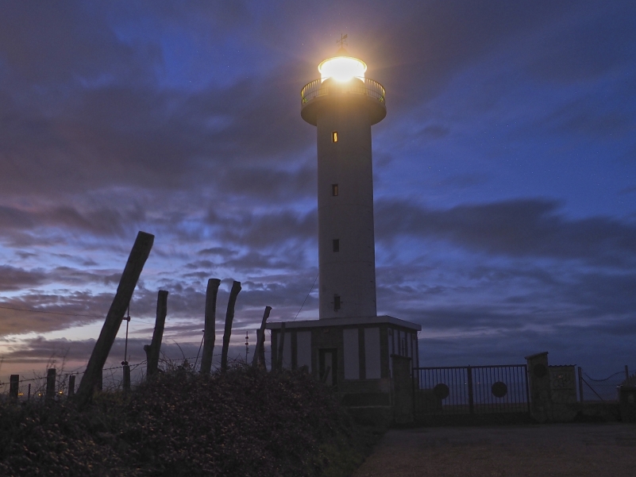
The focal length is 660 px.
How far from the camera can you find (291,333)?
26.3m

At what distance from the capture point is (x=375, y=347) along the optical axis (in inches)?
974

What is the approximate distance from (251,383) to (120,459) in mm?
5280

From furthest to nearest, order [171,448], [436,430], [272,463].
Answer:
[436,430] > [272,463] > [171,448]

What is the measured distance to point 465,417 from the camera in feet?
72.8

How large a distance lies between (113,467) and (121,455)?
580 mm

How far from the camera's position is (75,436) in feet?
20.8

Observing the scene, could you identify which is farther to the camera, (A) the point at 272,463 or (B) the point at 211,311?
(B) the point at 211,311

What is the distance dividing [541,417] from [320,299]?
33.4 feet

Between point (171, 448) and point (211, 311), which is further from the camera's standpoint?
point (211, 311)

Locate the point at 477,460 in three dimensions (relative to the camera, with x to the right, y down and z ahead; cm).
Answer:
(305, 424, 1237)

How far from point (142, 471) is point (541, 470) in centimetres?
723

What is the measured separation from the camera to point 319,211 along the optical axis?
93.0 ft

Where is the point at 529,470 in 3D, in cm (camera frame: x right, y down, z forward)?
(360, 395, 1098)

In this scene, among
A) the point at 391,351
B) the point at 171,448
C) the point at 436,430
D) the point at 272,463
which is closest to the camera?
the point at 171,448

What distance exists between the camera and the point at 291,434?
34.1 feet

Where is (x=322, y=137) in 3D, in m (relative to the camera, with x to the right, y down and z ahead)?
(0.23, -4.43, 29.11)

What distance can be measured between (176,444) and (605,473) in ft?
22.9

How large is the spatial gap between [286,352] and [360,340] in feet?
10.5

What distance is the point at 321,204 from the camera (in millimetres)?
28214

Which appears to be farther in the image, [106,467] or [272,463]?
[272,463]

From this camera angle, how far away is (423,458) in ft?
43.0

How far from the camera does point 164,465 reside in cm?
698
